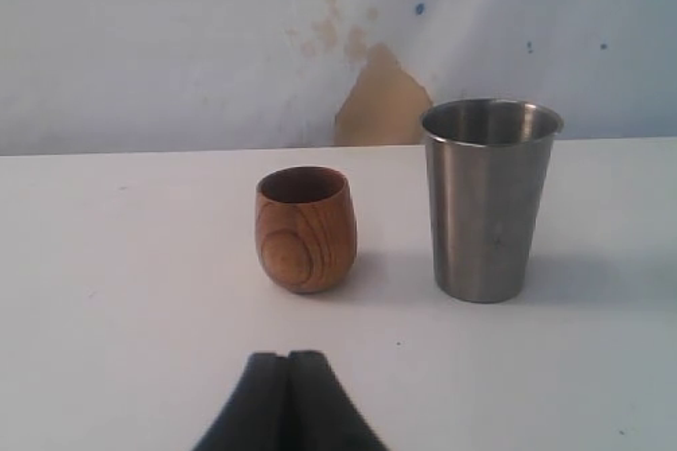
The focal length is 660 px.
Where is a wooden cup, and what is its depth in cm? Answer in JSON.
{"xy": [304, 229], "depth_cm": 42.9}
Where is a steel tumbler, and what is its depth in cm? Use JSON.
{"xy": [491, 202], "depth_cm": 39.7}
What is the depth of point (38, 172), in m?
0.720
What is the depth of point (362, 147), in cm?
72.8
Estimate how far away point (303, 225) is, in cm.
42.8
